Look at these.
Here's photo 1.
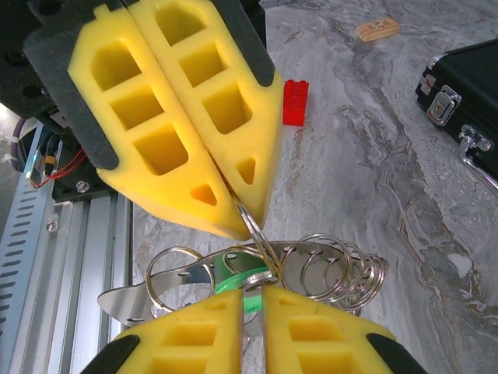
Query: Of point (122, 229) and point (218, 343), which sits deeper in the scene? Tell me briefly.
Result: Farther: point (122, 229)
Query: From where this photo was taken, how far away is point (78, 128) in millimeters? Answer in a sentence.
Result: I'd say 71 millimetres.
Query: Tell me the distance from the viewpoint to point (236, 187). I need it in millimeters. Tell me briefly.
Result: Depth: 75 millimetres.
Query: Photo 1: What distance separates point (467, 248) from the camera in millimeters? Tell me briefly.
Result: About 275 millimetres from the camera.
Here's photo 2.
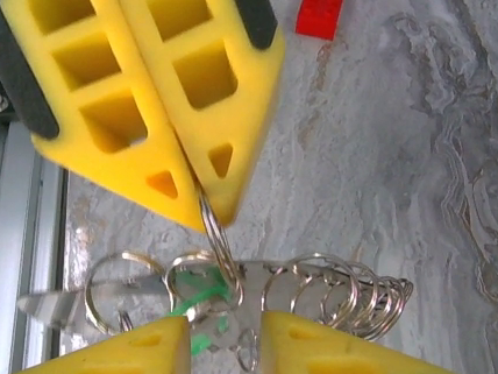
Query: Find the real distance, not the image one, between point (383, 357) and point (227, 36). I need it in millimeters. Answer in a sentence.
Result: My estimate is 59 millimetres.
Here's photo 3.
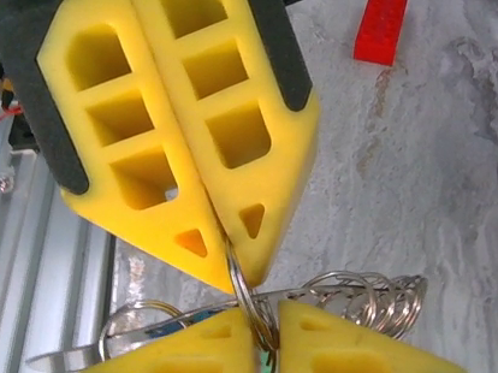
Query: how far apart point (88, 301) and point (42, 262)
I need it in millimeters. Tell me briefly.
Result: ~43 millimetres
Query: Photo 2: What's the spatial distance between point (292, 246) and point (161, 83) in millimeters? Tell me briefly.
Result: About 221 millimetres.
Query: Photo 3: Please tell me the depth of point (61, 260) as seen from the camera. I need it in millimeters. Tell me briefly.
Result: Approximately 309 millimetres.
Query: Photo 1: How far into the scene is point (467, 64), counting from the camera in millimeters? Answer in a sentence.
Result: The depth is 322 millimetres.
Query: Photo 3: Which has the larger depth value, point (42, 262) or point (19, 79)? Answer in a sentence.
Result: The farther one is point (42, 262).
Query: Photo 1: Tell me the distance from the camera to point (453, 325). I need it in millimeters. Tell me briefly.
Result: Approximately 239 millimetres.
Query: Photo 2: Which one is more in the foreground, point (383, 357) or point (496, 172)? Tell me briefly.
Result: Going with point (383, 357).
